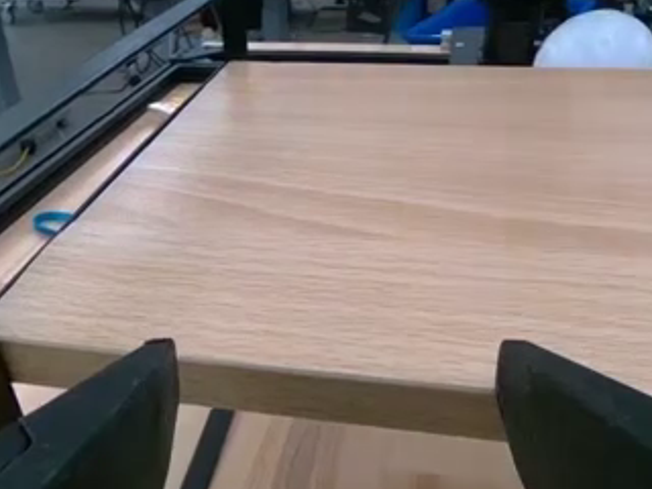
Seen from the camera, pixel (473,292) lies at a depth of 15 cm.
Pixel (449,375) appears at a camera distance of 12 cm.
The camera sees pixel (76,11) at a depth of 465 cm.
